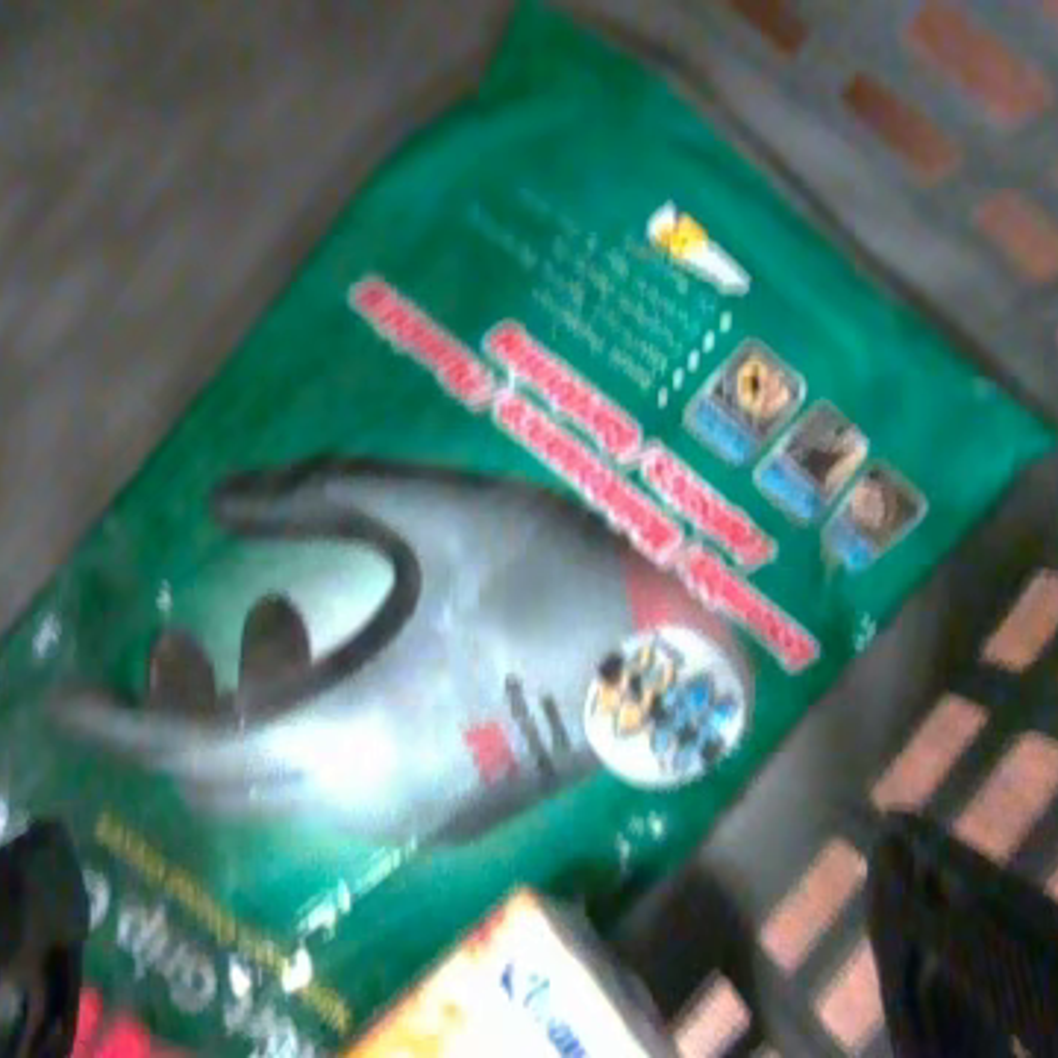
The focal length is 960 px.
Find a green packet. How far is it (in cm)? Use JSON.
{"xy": [580, 459], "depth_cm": 18.5}
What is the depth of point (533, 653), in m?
0.187
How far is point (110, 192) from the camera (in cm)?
19.6
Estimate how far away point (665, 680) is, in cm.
19.0
